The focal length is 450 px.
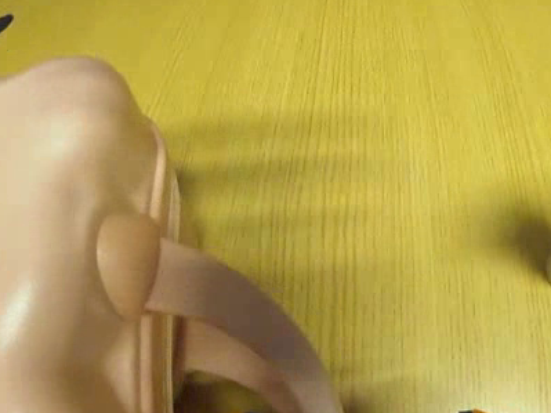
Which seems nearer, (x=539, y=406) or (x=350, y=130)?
(x=539, y=406)

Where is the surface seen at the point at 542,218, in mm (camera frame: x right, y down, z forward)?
(152, 7, 220)

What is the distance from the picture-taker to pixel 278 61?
0.983 ft

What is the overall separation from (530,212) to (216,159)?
0.189 meters

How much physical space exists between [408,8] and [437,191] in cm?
19.0

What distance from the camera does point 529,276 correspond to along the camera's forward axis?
0.674 ft

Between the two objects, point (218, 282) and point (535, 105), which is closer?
point (218, 282)

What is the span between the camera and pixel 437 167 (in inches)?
9.59

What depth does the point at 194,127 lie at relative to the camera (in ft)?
0.910

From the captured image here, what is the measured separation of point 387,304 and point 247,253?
0.078 metres

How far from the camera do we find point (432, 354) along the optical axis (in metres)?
0.195

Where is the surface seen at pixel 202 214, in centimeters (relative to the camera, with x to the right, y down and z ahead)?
(-4.1, 0.5, 24.6)

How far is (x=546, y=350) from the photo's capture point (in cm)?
18.5

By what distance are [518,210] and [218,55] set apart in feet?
0.784

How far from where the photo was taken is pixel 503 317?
0.198m

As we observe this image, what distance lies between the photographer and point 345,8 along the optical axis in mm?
322
